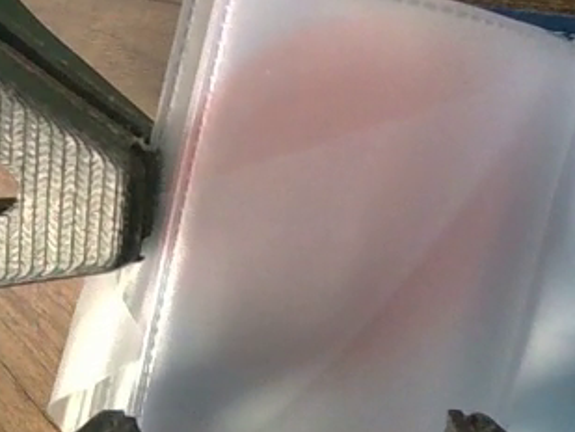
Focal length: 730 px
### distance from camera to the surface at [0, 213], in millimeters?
88

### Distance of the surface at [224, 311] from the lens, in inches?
3.7

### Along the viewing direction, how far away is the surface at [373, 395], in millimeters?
107

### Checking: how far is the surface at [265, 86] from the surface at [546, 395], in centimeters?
6.3

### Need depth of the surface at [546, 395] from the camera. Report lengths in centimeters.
11.0

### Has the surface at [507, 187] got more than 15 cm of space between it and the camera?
No.

